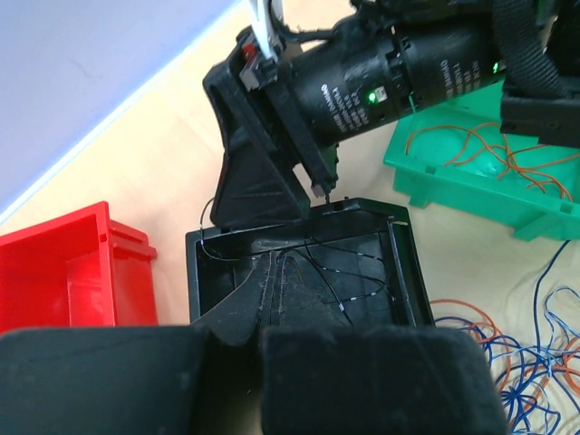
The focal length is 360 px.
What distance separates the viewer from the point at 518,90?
14.3 centimetres

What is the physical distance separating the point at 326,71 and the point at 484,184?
14.2 cm

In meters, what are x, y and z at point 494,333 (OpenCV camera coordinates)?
(0.165, 0.091, 0.287)

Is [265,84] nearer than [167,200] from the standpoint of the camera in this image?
Yes

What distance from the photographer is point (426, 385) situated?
0.031 m

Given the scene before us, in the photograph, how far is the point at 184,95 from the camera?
41.7 centimetres

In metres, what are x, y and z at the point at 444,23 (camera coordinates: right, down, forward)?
(0.066, -0.087, 0.153)

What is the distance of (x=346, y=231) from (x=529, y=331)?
167 mm

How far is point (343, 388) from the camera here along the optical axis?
0.101 feet

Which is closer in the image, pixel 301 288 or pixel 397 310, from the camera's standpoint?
pixel 301 288

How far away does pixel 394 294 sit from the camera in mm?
300

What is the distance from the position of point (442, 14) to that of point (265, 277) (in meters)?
0.130

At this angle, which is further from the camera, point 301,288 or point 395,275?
point 395,275

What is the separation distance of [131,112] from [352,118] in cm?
33.8

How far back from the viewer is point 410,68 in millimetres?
164

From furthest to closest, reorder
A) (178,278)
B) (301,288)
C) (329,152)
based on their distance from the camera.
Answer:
1. (178,278)
2. (329,152)
3. (301,288)

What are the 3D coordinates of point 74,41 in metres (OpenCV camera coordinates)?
(-0.218, -0.181, 0.350)

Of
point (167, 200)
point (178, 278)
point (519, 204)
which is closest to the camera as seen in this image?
point (519, 204)

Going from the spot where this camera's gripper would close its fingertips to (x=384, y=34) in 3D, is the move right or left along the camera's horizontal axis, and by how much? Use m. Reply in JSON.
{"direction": "right", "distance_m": 0.049}

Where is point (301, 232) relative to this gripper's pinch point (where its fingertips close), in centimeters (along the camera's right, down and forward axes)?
(1.3, -0.8, 14.9)

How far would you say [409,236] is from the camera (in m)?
0.290

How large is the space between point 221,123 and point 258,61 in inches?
1.51

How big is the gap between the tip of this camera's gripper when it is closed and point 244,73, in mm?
91

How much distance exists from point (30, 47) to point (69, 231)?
7.00 inches

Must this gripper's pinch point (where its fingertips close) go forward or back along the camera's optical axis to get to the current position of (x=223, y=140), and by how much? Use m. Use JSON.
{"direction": "forward", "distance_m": 0.049}

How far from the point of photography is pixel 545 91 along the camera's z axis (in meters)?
0.136

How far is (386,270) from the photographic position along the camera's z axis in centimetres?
31.5
